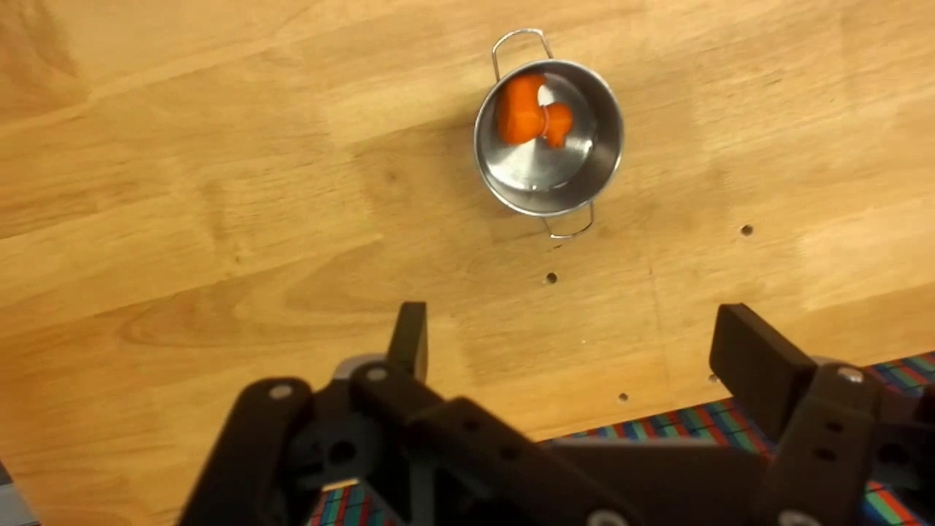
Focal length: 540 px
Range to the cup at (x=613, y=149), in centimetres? Estimated at 37.3cm.
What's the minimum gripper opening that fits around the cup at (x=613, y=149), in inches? I'd say 4.1in.
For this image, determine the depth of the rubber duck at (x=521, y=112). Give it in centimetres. 35.3cm.
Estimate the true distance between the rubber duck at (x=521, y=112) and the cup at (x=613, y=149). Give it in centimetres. I get 7.1cm.
